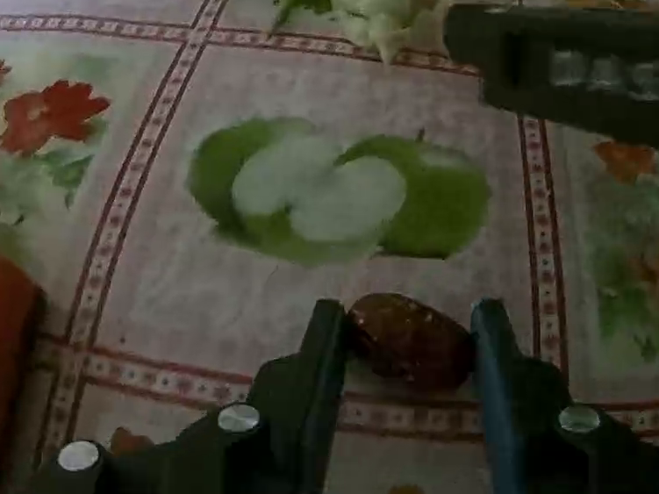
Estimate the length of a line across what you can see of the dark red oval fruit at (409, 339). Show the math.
Physical size ≈ 1.8 cm
Edge pixels: (391, 380), (425, 305)
Size in the image = sqrt((425 - 391)^2 + (380 - 305)^2) = 82 px
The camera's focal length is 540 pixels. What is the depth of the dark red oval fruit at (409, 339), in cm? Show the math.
Depth = focal length * physical size / size in the image = 540 * 1.8 / 82 = 11.9 cm
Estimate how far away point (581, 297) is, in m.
0.144
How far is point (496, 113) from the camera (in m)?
0.180
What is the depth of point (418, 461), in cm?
11.2
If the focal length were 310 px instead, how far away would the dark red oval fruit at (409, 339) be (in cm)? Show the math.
Depth = focal length * physical size / size in the image = 310 * 1.8 / 82 = 6.8 cm
